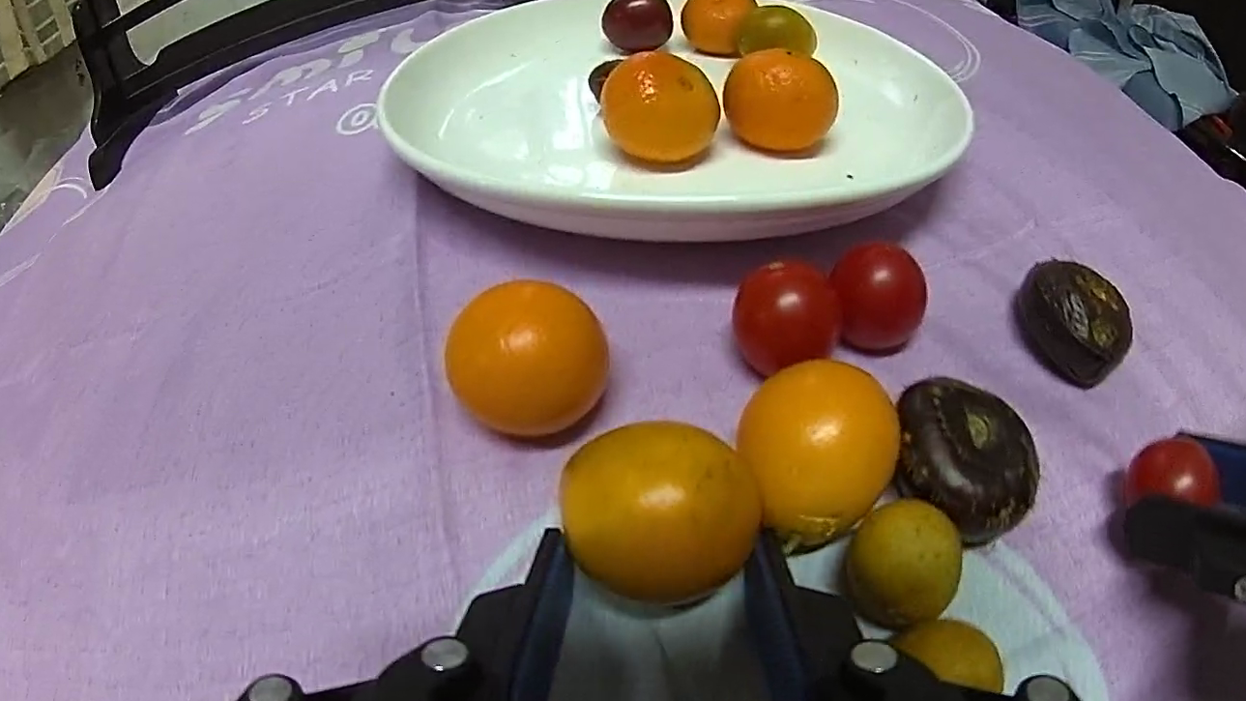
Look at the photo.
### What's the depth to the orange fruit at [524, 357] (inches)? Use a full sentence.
The orange fruit at [524, 357] appears at a camera distance of 4.9 inches.

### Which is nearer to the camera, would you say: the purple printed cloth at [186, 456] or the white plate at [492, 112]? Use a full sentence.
Looking at the purple printed cloth at [186, 456] and the white plate at [492, 112], the camera sits closer to the purple printed cloth.

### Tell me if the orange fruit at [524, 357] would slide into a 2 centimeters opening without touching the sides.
no

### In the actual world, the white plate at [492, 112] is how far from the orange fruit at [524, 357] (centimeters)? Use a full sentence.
From the white plate at [492, 112] to the orange fruit at [524, 357] it is 17.5 centimeters.

